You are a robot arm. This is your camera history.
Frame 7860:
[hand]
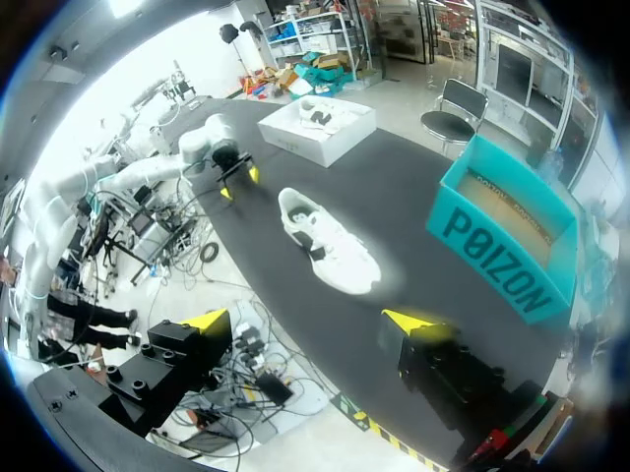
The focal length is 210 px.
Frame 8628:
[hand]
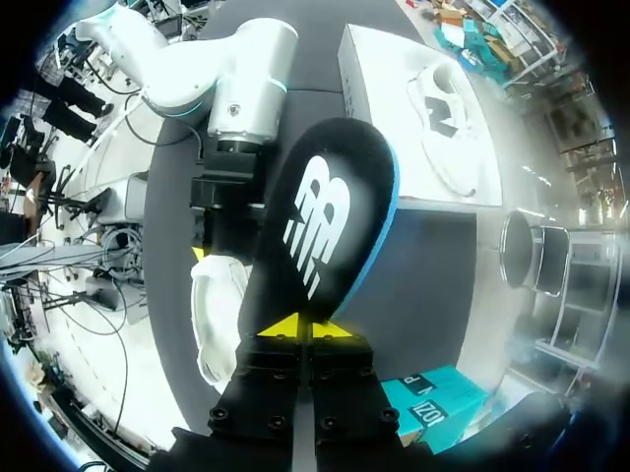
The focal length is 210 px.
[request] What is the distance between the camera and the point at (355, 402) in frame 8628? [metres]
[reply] The point at (355, 402) in frame 8628 sits about 0.054 m away.
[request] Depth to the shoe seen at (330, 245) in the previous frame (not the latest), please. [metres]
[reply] Roughly 0.407 m.
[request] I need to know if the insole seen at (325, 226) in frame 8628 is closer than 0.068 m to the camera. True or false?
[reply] false
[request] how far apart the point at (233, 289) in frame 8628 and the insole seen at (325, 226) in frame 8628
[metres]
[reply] I get 0.186 m.
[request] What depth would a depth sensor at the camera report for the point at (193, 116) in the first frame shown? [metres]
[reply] It's roughly 1.599 m from the lens.
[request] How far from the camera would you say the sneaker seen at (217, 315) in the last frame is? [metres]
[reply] Depth: 0.246 m.
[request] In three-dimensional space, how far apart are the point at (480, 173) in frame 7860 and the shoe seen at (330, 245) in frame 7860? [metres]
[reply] It's about 0.540 m.
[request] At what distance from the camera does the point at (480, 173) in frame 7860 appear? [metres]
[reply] Roughly 0.456 m.
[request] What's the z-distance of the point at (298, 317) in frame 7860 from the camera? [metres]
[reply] I'd estimate 0.431 m.
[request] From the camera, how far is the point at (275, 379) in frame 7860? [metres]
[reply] It's 0.907 m away.
